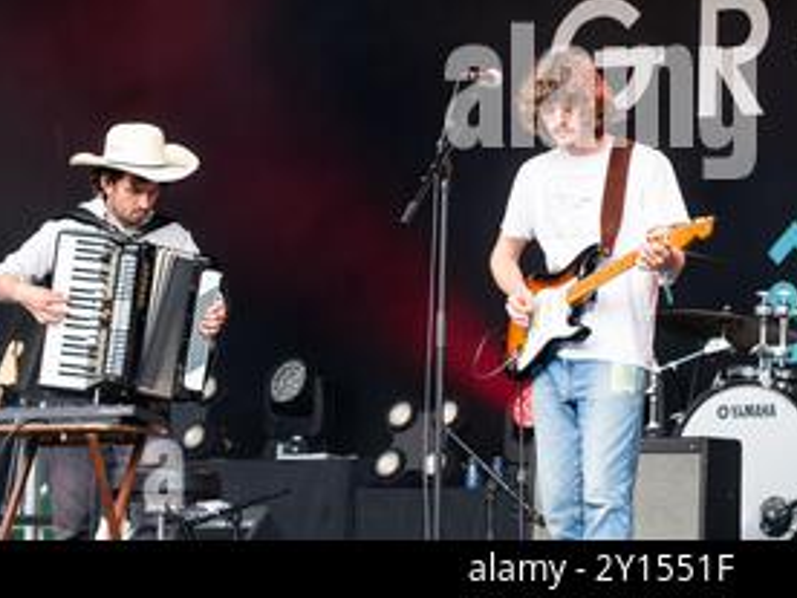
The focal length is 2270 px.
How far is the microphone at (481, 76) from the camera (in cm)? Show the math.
Opposite edges: (455, 78), (500, 83)
Real size across the view: about 16.6 cm
Size in the image = sqrt((500 - 455)^2 + (83 - 78)^2) = 45 px
Depth = focal length * real size / size in the image = 2270 * 16.6 / 45 = 837.4 cm
